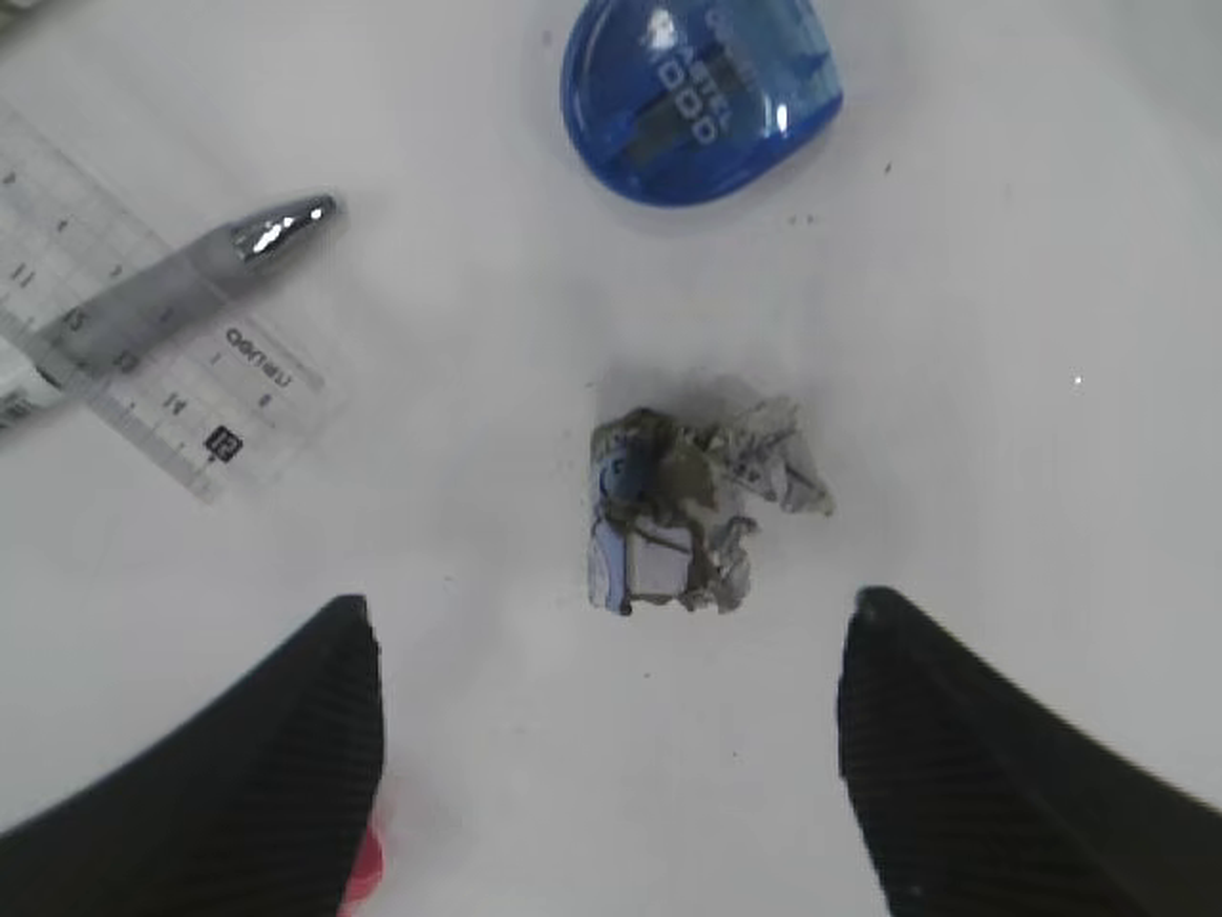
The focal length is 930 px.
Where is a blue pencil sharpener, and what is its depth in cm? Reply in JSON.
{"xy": [690, 94], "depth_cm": 13.7}
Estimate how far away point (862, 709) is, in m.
0.11
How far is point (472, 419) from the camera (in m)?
0.17
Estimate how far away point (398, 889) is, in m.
0.20
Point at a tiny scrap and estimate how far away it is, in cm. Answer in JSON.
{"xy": [673, 482], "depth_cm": 15.6}
